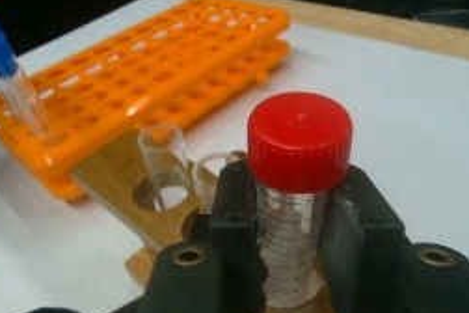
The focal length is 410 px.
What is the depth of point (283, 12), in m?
0.352
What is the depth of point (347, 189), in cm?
7.6
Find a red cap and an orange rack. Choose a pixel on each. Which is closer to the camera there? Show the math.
Red cap: pixel (300, 129), depth ≈ 6.8 cm
Orange rack: pixel (175, 66), depth ≈ 30.9 cm
Depths: 6.8 < 30.9
Closer: red cap
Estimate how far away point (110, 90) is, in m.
0.295
